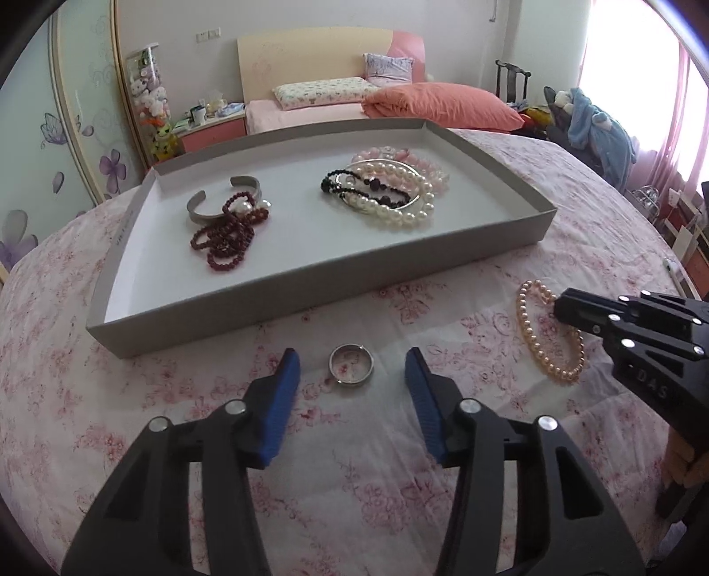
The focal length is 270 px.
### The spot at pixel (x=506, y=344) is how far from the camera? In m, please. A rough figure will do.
0.13

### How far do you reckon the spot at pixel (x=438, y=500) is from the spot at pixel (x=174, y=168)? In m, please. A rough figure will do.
0.34

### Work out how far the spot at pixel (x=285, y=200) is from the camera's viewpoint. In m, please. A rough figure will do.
0.21

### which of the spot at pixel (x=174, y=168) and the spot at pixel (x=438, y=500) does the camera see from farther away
spot at pixel (x=174, y=168)

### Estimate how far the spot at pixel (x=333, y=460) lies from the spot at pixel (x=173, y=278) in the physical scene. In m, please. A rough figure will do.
0.15

